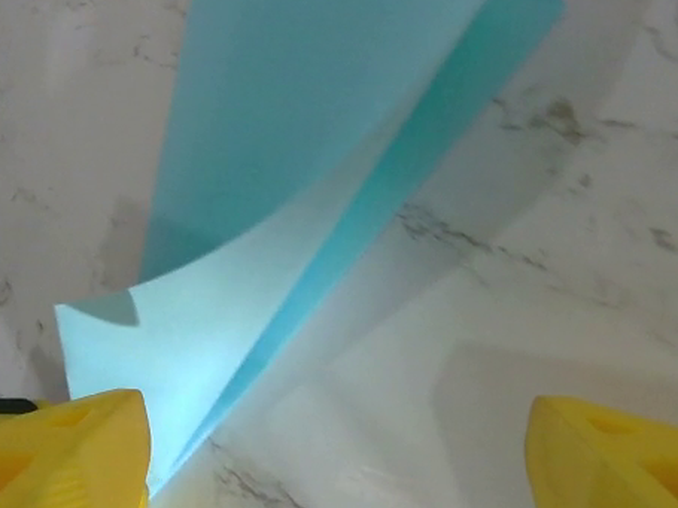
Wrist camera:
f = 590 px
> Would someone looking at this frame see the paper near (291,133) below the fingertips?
No.
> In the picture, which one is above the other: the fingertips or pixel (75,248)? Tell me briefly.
In the picture, pixel (75,248) is above the fingertips.
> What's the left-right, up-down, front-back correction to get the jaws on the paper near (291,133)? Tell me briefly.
0.011 m left, 0.028 m up and 0.061 m forward to reach the paper near (291,133).
